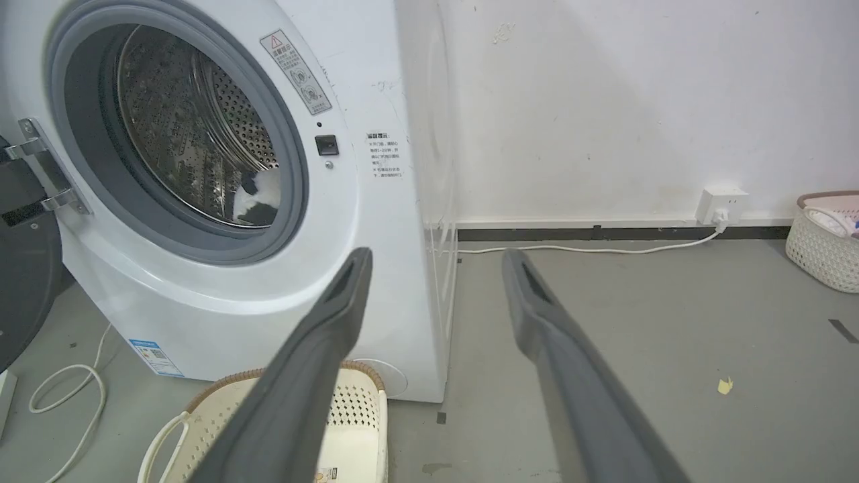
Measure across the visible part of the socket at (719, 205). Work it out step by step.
Real size ≈ 11.3 cm
Endpoints: (699, 205), (746, 206)
Size in pixels = √((746 − 699)² + (206 − 205)²) = 47 px
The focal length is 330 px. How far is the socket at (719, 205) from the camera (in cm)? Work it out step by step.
Depth = focal length × real size ÷ size in pixels = 330 × 11.3 ÷ 47 = 79.3 cm
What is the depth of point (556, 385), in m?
0.071
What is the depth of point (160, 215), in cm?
49.7
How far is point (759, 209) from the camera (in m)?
0.842
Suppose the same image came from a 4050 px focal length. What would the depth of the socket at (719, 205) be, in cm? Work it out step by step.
Depth = focal length × real size ÷ size in pixels = 4050 × 11.3 ÷ 47 = 973.7 cm
